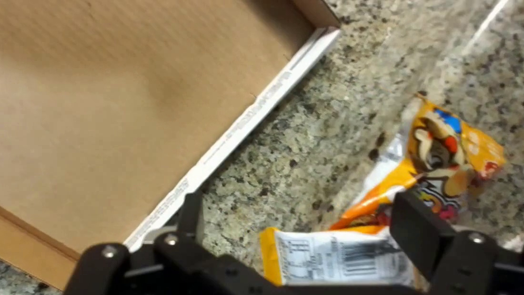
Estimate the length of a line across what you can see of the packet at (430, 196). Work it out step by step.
Real size: about 6.9 cm
Opposite edges: (377, 161), (459, 215)
Size in the image = sqrt((459 - 377)^2 + (215 - 161)^2) = 98 px
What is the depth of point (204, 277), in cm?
9.0
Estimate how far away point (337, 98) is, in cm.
33.8
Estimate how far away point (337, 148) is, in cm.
31.8
